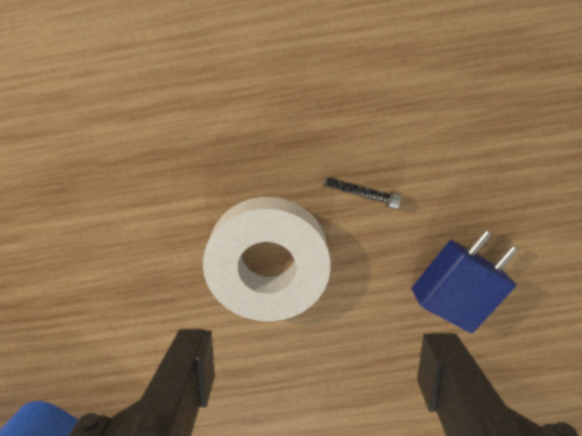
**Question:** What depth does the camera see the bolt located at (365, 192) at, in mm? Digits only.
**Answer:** 219

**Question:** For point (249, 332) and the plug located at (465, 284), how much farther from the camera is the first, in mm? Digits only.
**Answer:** 38

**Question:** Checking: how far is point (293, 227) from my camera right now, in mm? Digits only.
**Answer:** 213

